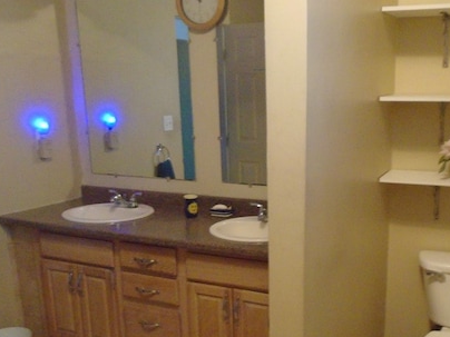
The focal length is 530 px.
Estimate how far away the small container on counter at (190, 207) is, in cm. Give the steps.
Edge pixels: (190, 194), (192, 218)
True size ≈ 12.5 cm
Size in the image = √((192 − 190)² + (218 − 194)²) = 24 px
Depth = focal length × true size ÷ size in the image = 530 × 12.5 ÷ 24 = 276.0 cm
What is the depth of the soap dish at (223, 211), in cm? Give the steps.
Edge pixels: (209, 209), (233, 211)
True size ≈ 12.7 cm
Size in the image = √((233 − 209)² + (211 − 209)²) = 24 px
Depth = focal length × true size ÷ size in the image = 530 × 12.7 ÷ 24 = 280.5 cm
